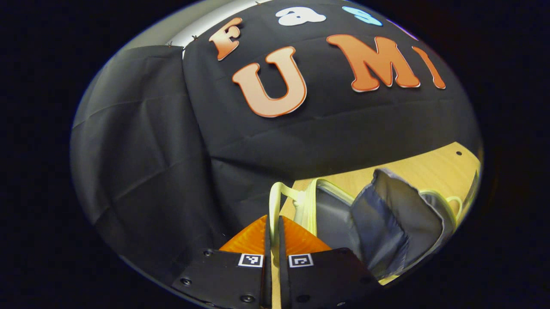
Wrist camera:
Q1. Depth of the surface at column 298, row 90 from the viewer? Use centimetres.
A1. 46.0 cm

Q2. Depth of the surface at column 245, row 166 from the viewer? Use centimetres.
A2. 70.0 cm

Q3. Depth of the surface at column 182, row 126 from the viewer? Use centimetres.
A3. 55.4 cm

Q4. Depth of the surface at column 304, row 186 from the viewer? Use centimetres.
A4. 65.4 cm

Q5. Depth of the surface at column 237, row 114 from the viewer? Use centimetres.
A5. 56.9 cm

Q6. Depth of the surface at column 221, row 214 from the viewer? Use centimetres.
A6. 67.0 cm

